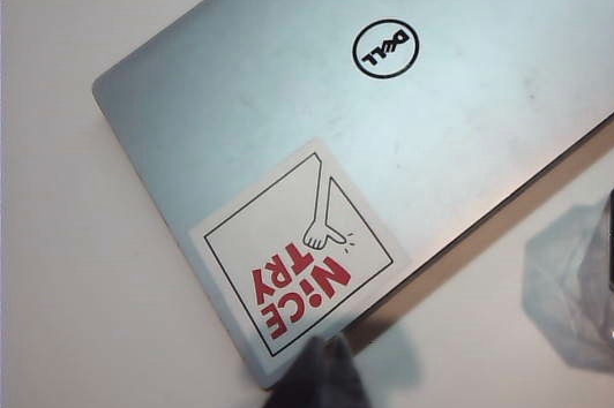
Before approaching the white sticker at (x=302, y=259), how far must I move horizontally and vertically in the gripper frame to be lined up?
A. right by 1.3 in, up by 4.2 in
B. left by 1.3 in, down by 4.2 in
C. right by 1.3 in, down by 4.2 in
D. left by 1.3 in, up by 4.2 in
B

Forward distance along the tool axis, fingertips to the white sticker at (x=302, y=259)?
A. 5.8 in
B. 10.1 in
A

